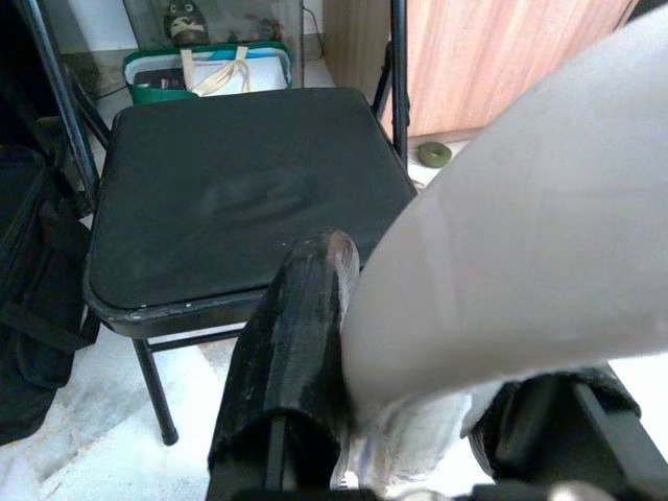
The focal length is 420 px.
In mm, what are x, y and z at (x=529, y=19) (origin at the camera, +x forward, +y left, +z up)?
(898, -416, 485)

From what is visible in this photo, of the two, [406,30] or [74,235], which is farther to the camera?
[74,235]

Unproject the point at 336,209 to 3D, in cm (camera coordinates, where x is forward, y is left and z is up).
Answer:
(49.0, -0.3, 4.4)

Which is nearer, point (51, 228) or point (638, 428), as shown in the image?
point (638, 428)

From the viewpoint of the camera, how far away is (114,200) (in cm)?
48.8

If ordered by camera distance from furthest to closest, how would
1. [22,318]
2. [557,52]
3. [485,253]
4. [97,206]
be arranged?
[557,52] > [22,318] > [97,206] > [485,253]

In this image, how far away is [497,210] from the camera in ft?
0.206

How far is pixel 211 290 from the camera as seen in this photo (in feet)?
1.368

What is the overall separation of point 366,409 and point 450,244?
0.095 ft

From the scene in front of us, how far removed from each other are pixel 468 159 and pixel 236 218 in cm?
42.8

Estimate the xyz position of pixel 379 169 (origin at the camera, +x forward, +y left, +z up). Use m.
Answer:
(0.539, -0.057, 0.098)

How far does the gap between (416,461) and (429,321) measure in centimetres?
2.5

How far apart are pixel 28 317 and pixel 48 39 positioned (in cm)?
43.0

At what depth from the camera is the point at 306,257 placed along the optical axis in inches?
3.16

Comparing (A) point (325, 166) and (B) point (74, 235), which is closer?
(A) point (325, 166)

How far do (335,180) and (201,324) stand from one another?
0.230 meters

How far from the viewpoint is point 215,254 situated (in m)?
0.446

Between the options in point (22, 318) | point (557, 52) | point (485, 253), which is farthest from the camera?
point (557, 52)

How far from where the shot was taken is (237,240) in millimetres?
458

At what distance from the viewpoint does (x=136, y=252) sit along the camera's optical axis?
44.4 centimetres

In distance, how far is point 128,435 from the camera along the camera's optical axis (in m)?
0.710

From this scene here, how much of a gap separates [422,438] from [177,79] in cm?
110.1

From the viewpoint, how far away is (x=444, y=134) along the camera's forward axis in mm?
1133
